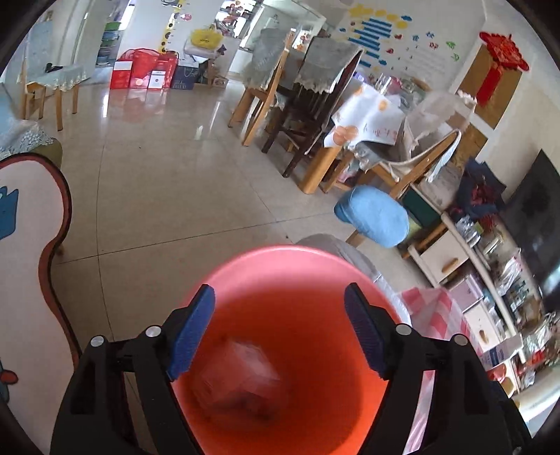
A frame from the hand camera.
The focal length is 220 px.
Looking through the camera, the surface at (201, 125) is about 58in away.
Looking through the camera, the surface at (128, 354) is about 2in away.
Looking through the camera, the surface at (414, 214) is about 52in away.
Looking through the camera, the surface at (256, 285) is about 7in away.
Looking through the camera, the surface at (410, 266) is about 54in away.
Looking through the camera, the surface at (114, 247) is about 23in away.
